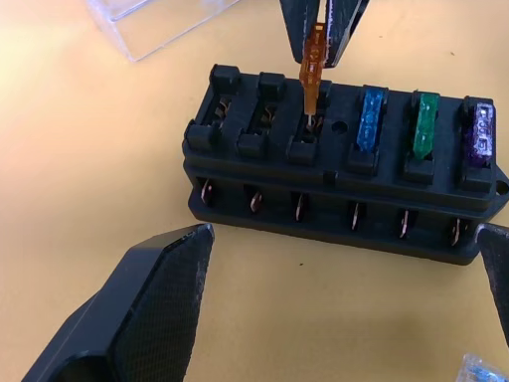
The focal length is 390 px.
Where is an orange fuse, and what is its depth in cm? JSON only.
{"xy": [314, 62], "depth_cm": 9.8}
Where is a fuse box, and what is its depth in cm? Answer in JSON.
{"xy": [336, 167], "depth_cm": 11.4}
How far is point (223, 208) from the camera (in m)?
0.133
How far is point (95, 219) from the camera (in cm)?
14.2
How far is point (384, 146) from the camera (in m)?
0.117
